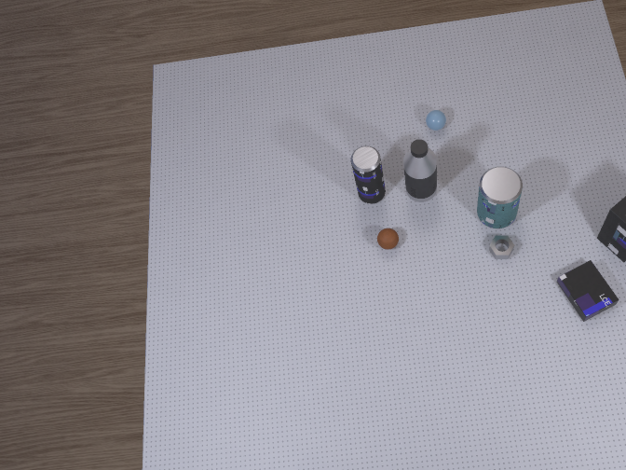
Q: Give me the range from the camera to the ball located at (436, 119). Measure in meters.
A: 1.43 m
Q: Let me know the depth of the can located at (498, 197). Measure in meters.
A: 1.26 m
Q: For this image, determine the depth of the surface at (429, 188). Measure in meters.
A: 1.36 m
